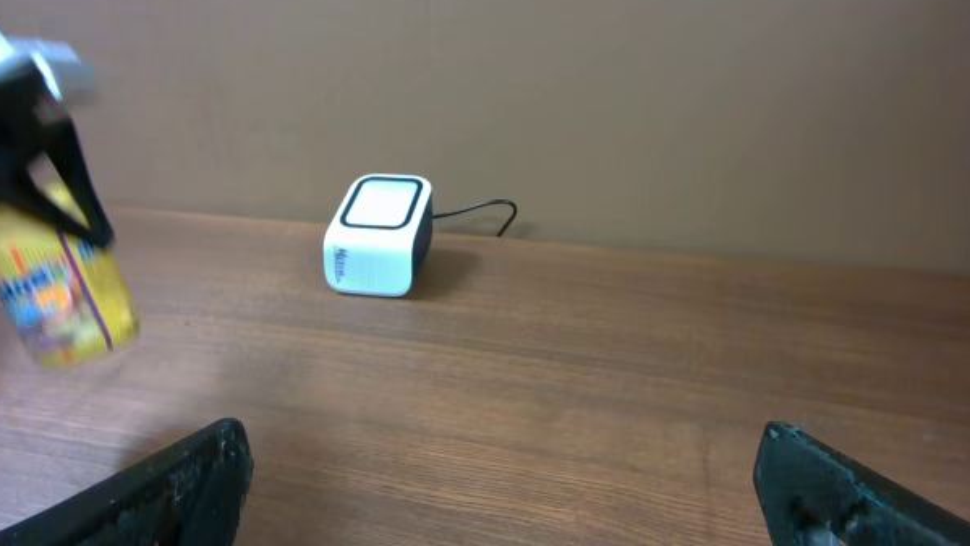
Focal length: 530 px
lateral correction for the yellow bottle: left
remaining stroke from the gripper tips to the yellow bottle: 19.1cm
